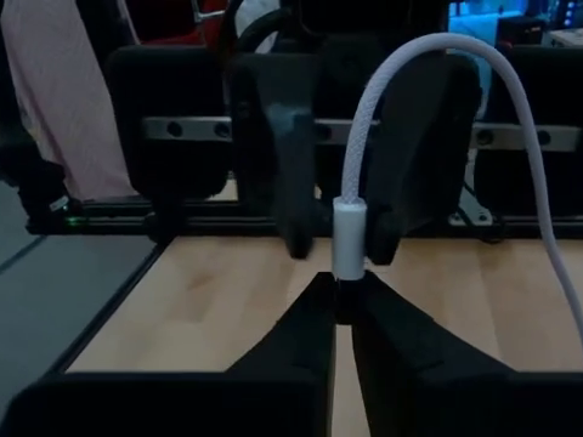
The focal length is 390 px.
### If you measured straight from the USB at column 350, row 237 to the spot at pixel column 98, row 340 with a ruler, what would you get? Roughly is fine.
Roughly 424 mm

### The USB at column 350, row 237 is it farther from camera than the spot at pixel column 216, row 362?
Nope

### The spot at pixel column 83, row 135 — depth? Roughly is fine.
Roughly 2184 mm

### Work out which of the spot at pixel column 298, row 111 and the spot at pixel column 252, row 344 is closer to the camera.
The spot at pixel column 298, row 111

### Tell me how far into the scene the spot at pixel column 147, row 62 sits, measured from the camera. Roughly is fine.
Roughly 147 mm

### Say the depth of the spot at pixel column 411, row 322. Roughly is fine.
Roughly 73 mm

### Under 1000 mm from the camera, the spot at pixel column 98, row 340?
Yep

